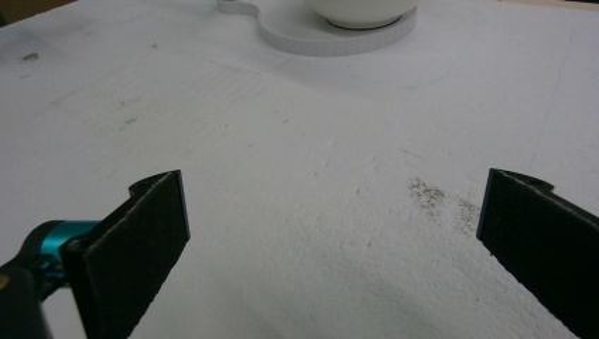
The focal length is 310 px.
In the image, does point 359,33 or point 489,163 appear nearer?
point 489,163

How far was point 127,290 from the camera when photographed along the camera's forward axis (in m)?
0.064

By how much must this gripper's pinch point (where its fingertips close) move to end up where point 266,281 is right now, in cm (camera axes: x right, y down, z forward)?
(-2.4, 4.5, 2.8)

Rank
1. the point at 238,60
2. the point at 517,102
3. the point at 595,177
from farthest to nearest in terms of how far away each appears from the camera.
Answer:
the point at 238,60
the point at 517,102
the point at 595,177

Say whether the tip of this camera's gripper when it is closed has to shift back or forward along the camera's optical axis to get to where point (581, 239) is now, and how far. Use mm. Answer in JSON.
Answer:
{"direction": "back", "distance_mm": 50}

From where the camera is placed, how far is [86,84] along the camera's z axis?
0.297 metres

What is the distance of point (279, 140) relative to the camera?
207 mm

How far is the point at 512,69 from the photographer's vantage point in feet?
0.773

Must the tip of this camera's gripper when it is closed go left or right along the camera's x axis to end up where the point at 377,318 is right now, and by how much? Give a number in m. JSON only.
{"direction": "right", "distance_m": 0.023}

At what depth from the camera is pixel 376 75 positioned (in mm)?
250

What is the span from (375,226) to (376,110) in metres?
0.097

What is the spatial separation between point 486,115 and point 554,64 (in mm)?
91

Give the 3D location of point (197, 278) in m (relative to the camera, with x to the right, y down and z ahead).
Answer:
(-0.048, 0.052, 0.145)

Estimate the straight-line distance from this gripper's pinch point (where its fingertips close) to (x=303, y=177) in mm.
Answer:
70

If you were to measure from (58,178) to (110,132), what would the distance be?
5.0 centimetres

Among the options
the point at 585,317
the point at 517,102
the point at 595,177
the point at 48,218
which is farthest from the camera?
the point at 517,102

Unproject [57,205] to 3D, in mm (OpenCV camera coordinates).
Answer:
(-150, 23, 188)

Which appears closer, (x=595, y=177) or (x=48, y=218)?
(x=595, y=177)

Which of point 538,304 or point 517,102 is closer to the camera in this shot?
point 538,304

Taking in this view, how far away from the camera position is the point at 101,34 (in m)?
0.390

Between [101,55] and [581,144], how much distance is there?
43.4 cm

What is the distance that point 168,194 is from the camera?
0.082m

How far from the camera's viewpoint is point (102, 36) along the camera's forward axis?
1.260ft

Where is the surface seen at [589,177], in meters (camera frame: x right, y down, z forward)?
(0.152, 0.004, 0.160)

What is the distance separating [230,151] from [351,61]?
0.140 metres

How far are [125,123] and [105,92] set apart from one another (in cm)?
6.6

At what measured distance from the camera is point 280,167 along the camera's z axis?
0.190 m
